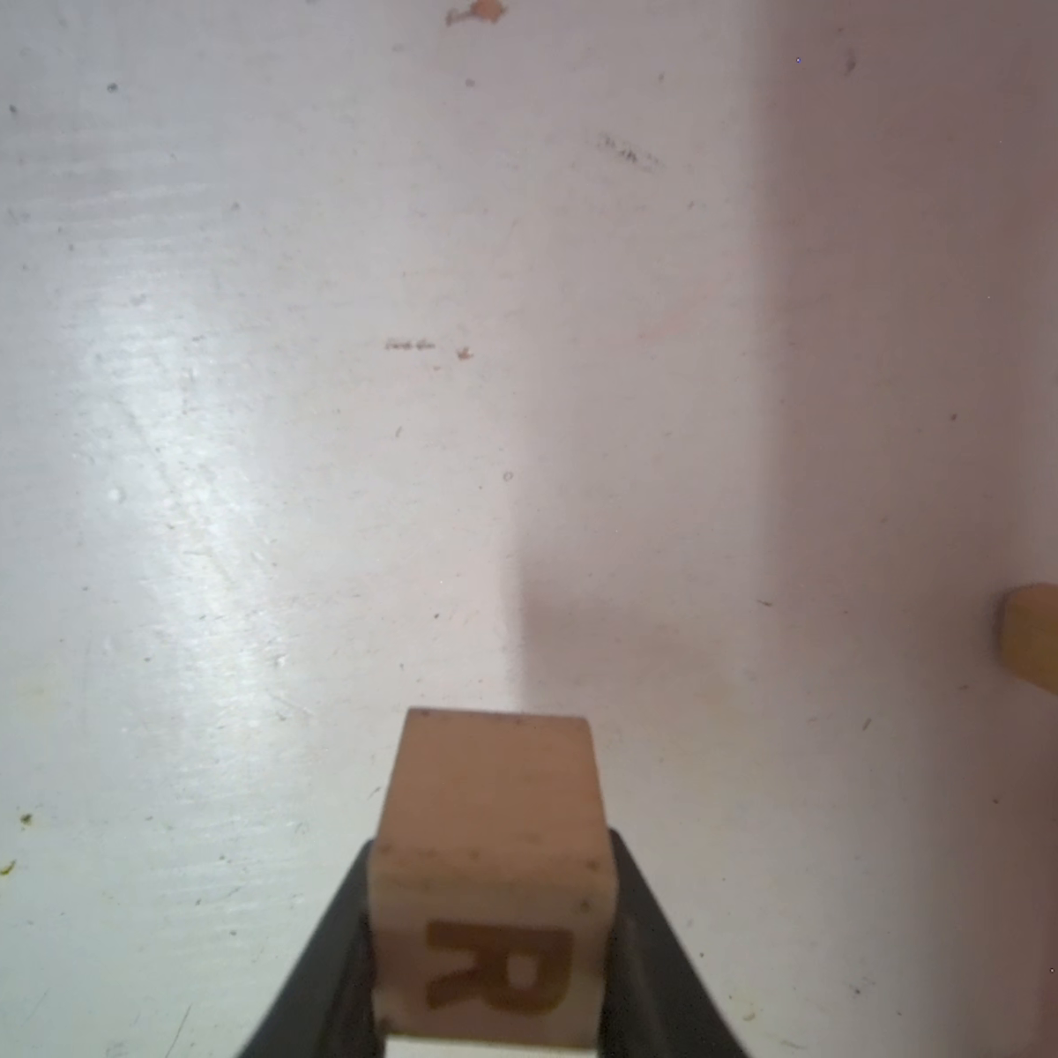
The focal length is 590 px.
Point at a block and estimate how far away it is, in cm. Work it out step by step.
Pixel: (491, 868)
Endpoints: (367, 871), (616, 885)
Span in pixels = √((616 − 367)² + (885 − 871)²) = 249 px
Physical span ≈ 3.0 cm
Distance = focal length × physical span ÷ span in pixels = 590 × 3.0 ÷ 249 = 7.1 cm
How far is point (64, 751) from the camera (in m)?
0.141
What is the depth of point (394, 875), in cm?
7.0
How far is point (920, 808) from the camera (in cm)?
15.7
